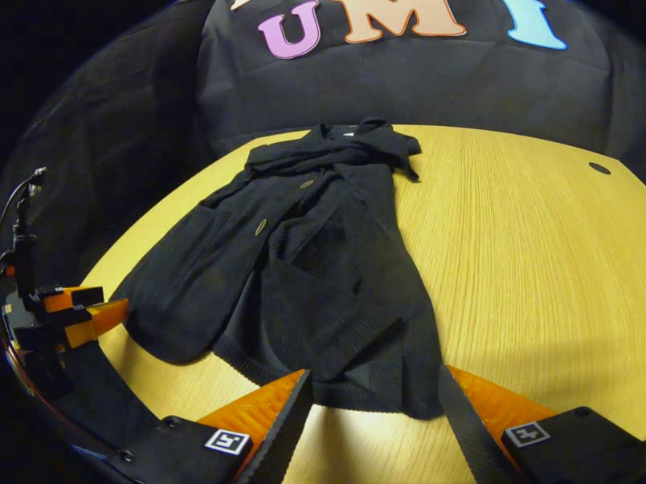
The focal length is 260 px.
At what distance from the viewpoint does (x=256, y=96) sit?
92.3 centimetres

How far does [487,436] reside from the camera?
0.056m

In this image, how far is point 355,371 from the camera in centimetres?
14.9

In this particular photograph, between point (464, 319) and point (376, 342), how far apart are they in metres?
0.073

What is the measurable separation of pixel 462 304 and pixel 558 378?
10.6 cm

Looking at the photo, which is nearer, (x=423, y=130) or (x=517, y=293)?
(x=517, y=293)

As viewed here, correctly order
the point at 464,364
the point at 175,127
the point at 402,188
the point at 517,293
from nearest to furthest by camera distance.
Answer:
the point at 464,364
the point at 517,293
the point at 402,188
the point at 175,127

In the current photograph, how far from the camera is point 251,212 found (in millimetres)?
343

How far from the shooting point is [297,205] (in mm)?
325

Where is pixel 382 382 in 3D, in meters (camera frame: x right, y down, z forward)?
(0.035, 0.097, 0.138)

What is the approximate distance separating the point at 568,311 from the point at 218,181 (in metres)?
0.610

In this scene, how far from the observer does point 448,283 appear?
20.2 cm

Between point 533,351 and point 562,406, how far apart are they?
0.186 feet

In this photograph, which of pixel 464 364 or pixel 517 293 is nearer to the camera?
pixel 464 364

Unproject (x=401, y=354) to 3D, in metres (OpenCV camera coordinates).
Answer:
(0.050, 0.082, 0.151)

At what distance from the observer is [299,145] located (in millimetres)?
420

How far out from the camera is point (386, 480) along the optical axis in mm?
89
